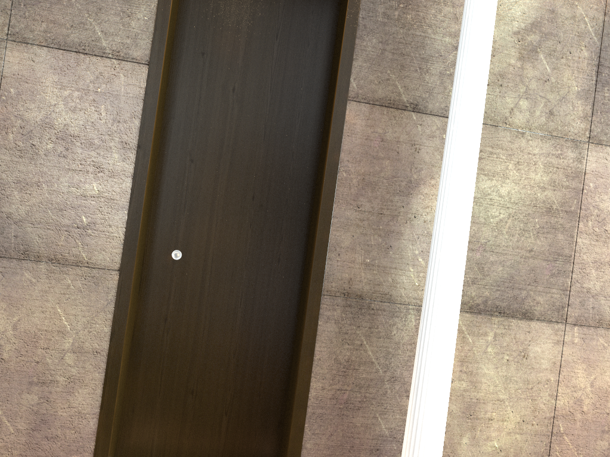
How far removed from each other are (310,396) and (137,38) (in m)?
1.96

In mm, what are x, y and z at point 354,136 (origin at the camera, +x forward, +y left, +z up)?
(2704, -252, 471)

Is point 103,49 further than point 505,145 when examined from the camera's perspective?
No

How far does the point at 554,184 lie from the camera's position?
288cm

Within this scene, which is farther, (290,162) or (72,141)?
(290,162)

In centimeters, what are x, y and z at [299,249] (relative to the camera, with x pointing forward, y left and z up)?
(290, 3, -11)

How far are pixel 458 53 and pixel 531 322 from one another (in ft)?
4.84

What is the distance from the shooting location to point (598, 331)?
9.58 ft

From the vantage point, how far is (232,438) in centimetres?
285

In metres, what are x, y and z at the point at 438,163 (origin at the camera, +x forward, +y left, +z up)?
(2.77, -0.70, 0.34)

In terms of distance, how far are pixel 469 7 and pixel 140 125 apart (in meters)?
1.67

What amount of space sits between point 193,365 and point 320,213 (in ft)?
3.47

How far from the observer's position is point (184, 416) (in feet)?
9.23

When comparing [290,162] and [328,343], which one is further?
[290,162]

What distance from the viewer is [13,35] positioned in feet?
8.05

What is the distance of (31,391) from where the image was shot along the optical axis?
97.5 inches

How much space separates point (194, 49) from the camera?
281cm

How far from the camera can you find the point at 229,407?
112 inches

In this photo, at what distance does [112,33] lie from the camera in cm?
252

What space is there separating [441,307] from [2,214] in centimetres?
209

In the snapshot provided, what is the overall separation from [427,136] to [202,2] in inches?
54.7
